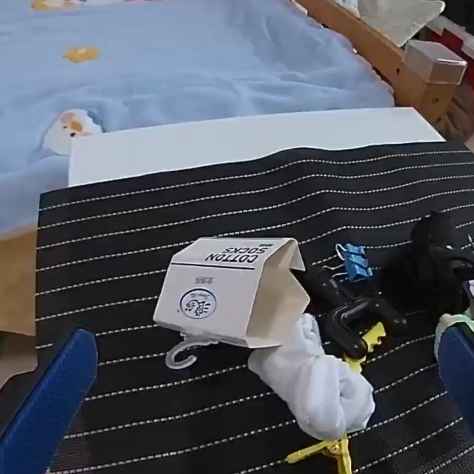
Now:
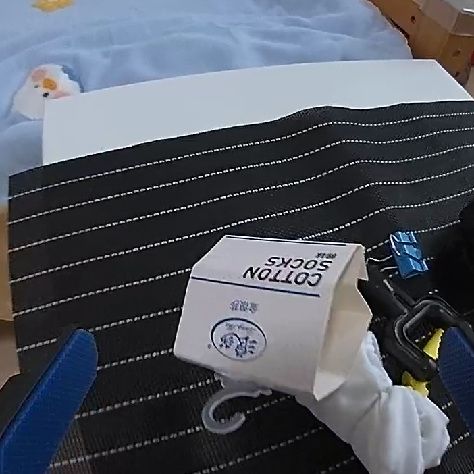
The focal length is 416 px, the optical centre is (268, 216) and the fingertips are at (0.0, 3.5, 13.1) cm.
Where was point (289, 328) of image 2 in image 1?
[232, 292]
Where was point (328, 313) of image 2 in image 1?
[258, 283]
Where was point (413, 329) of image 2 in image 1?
[353, 319]
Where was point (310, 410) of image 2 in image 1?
[259, 375]
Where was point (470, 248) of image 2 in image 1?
[414, 259]
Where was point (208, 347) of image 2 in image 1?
[177, 311]
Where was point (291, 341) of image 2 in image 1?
[232, 301]
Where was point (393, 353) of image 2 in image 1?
[332, 336]
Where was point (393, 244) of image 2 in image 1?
[340, 252]
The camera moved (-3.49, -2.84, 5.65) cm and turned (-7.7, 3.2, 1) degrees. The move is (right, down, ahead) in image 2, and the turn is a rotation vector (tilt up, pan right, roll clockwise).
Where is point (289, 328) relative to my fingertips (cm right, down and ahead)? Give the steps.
In image 1: (232, 292)
Lens distortion: small
With the camera's turn undone = (232, 292) rotated by (7.7, -3.2, -1) degrees = (210, 236)
Parallax in y = 236 - 328 = -92 px
Pixels from centre = 236 - 216 = 20 px
Depth = (focal length × move down - pixels from centre × move ahead) / parallax = (416 × (-2.84) - 20 × 5.65) / (-92) = (-1181.44 - 113) / (-92) = -1294.44 / (-92) = 14.1 cm
Right of the camera = (x - centre x) × depth / focal length = (289 - 268) × 14.1 / 416 = 0.7 cm
Down from the camera = (y - centre y) × depth / focal length = (328 - 216) × 14.1 / 416 = 3.8 cm
From the fingertips = (right, down, depth) - fingertips = (0.7, 3.8, 14.1) - (0.0, 3.5, 13.1) = (0.7, 0.3, 1.0) cm
Between the fingers? maybe
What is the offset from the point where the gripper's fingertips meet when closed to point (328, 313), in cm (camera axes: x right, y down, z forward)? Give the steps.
In image 1: (258, 283)
Lens distortion: small
With the camera's turn undone = (258, 283) rotated by (7.7, -3.2, -1) degrees = (236, 227)
Parallax in x = 236 - 328 = -92 px
Pixels from centre = 236 - 268 = -32 px
Depth = (focal length × move right - pixels from centre × move ahead) / parallax = (416 × (-3.49) - (-32) × 5.65) / (-92) = (-1451.84 - (-180.8)) / (-92) = -1271.04 / (-92) = 13.8 cm
Right of the camera = (x - centre x) × depth / focal length = (328 - 268) × 13.8 / 416 = 2.0 cm
Down from the camera = (y - centre y) × depth / focal length = (313 - 216) × 13.8 / 416 = 3.2 cm
From the fingertips = (right, down, depth) - fingertips = (2.0, 3.2, 13.8) - (0.0, 3.5, 13.1) = (2.0, -0.3, 0.7) cm
Between the fingers? maybe
